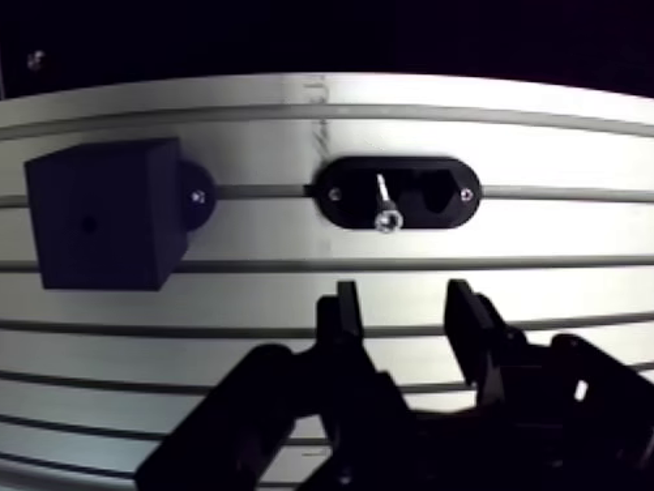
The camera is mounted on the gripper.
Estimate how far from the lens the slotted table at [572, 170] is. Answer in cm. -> The camera is 31.2 centimetres from the slotted table at [572, 170].
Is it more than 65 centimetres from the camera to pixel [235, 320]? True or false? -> false
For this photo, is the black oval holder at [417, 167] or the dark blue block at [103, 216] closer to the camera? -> The dark blue block is the nearer one.
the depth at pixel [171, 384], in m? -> Maybe 0.361 metres.
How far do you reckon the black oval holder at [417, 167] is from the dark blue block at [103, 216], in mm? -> Looks like 184 millimetres.
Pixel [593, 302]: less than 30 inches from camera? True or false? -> true
